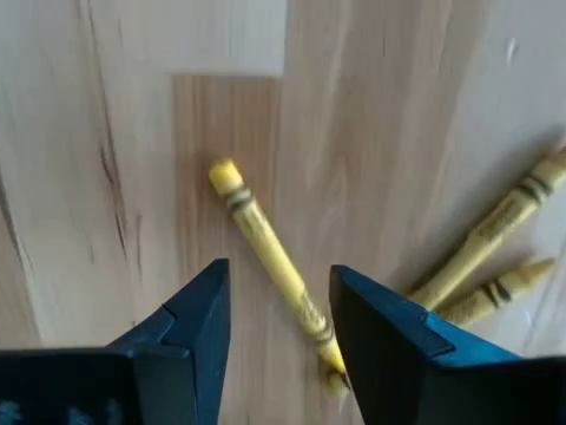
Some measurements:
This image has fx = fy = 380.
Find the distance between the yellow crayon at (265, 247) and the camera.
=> 0.125 m.
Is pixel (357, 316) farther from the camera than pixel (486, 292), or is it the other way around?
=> Pixel (486, 292).
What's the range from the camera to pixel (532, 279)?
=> 0.140 m.
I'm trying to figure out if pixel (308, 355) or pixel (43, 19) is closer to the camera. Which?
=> Pixel (43, 19).
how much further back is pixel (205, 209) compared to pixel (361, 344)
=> 0.039 m.
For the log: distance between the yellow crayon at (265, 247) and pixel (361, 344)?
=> 0.049 m.
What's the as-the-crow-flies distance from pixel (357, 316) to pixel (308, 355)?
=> 0.072 m.
